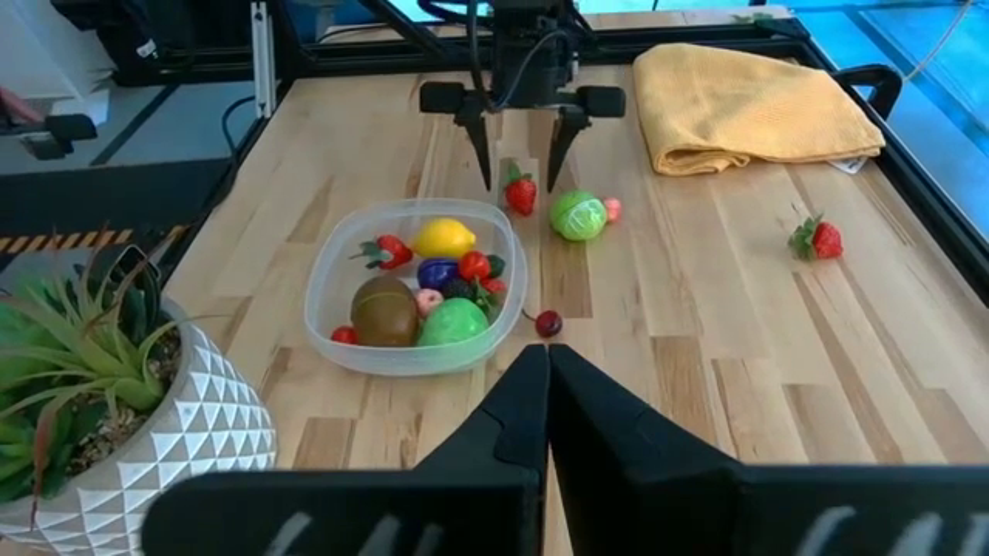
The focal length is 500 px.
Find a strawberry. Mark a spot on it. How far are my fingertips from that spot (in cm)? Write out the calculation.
Where the fingertips would meet: at (553, 364), depth ≈ 10.9 cm
Strawberry: at (815, 238), depth ≈ 43.4 cm
Forward = object depth − fingertip depth = 43.4 − 10.9 = 32.5 cm
Right of the fingertips ≈ 26.0 cm
Down from the fingertips ≈ -5.4 cm
Straight-line distance = √(forward² + right² + down²) = √(32.5² + 26.0² + (-5.4)²) = 42.0 cm
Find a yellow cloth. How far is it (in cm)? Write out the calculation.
Location: (736, 107)
Opposite edges: (639, 113), (844, 93)
Size in pixels = √((844 − 639)² + (113 − 93)²) = 206 px
Physical size ≈ 22.7 cm
Distance from the camera = focal length × physical size ÷ size in pixels = 500 × 22.7 ÷ 206 = 55.1 cm
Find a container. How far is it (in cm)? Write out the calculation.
Location: (337, 277)
Opposite edges: (308, 288), (526, 288)
Size in pixels = 526 − 308 = 218 px
Physical size ≈ 18.2 cm
Distance from the camera = focal length × physical size ÷ size in pixels = 500 × 18.2 ÷ 218 = 41.7 cm
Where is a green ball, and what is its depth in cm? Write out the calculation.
Location: (578, 215)
Opposite edges: (559, 197), (598, 235)
Size in pixels = √((598 − 559)² + (235 − 197)²) = 54 px
Physical size ≈ 5.0 cm
Distance from the camera = focal length × physical size ÷ size in pixels = 500 × 5.0 ÷ 54 = 46.3 cm
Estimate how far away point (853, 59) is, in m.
2.480
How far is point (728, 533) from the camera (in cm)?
3.7
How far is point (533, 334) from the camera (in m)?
0.409
